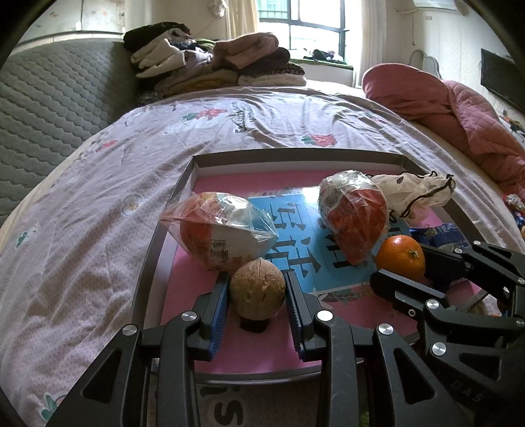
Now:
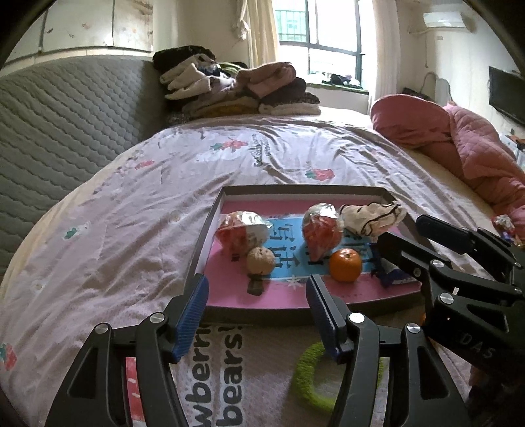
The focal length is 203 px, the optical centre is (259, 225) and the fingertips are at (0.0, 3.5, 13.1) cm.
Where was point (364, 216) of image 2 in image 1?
[408, 190]
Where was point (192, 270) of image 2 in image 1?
[144, 291]
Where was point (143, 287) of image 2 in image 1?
[89, 315]
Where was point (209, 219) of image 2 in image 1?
[172, 202]
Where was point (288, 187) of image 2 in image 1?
[285, 151]
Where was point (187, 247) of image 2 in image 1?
[143, 249]
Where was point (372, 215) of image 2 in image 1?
[421, 189]
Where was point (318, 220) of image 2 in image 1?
[358, 197]
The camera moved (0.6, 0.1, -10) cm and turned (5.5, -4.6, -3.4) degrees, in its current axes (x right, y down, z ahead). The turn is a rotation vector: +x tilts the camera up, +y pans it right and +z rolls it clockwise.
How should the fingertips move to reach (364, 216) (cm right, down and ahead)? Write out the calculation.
Same point in image 1: (408, 190)
Lens distortion: too large to triangulate
Estimated depth: about 22.2 cm
Right of the camera: about 12.7 cm
Down from the camera: about -1.0 cm
From the fingertips = (right, down, depth) - fingertips = (12.7, -1.0, 22.2) - (0.0, 3.5, 13.1) = (12.7, -4.5, 9.1) cm
Would closing now pinch that exact spot? no
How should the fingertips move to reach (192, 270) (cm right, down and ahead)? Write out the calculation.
Same point in image 1: (144, 291)
Lens distortion: too large to triangulate
Estimated depth: about 20.5 cm
Right of the camera: about -7.1 cm
Down from the camera: about 4.8 cm
From the fingertips = (right, down, depth) - fingertips = (-7.1, 4.8, 20.5) - (0.0, 3.5, 13.1) = (-7.1, 1.3, 7.4) cm
Would closing now pinch that exact spot? no
